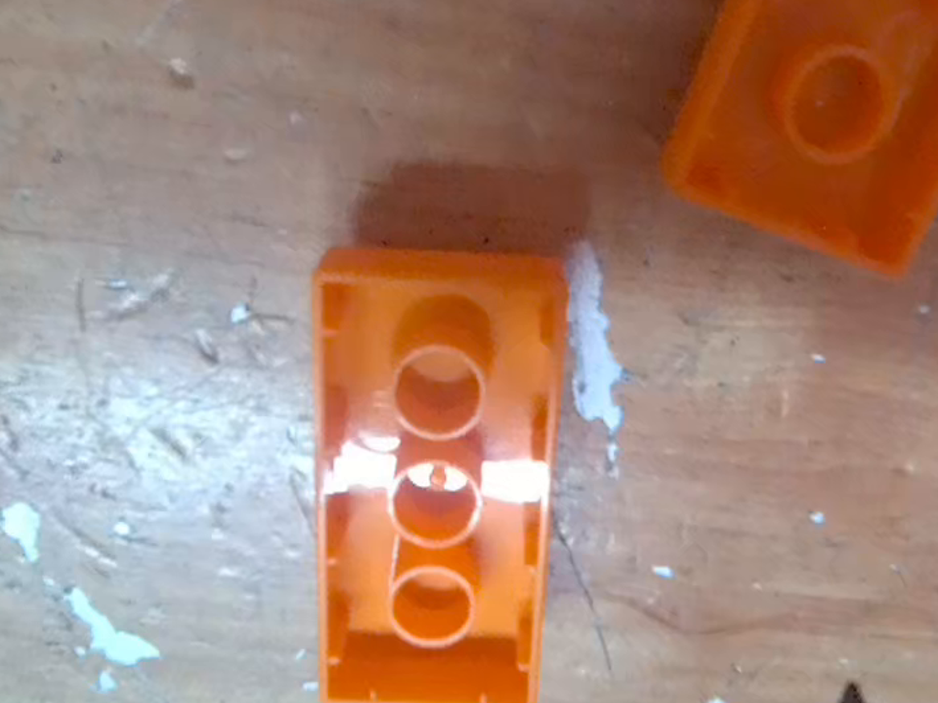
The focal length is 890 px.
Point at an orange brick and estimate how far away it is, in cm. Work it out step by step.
Position in the image: (439, 331)
Edges: (319, 476), (549, 483)
Apparent size = √((549 - 319)² + (483 - 476)²) = 230 px
Physical size ≈ 3.2 cm
Depth = focal length · physical size / apparent size = 890 · 3.2 / 230 = 12.4 cm
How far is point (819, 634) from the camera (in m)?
0.147
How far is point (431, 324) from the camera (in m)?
0.116
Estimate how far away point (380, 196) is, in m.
0.122
